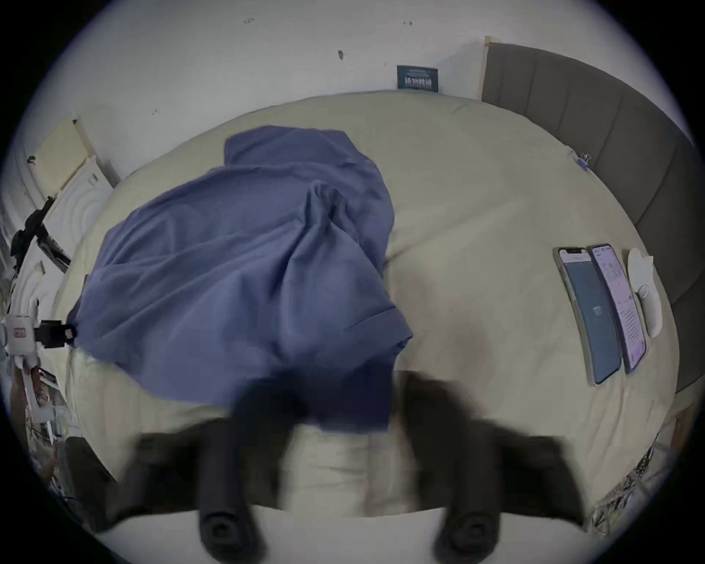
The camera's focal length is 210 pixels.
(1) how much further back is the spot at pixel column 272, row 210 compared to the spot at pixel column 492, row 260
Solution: Approximately 110 mm.
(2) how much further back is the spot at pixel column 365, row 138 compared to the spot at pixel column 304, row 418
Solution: Approximately 131 mm.
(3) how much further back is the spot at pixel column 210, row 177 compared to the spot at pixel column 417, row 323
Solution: Approximately 152 mm.
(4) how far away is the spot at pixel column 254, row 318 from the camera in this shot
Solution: Roughly 185 mm from the viewpoint.
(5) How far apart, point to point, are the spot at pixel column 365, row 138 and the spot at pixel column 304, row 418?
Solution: Somewhere around 359 mm.
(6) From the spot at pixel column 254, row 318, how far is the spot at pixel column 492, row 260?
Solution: It's about 220 mm.
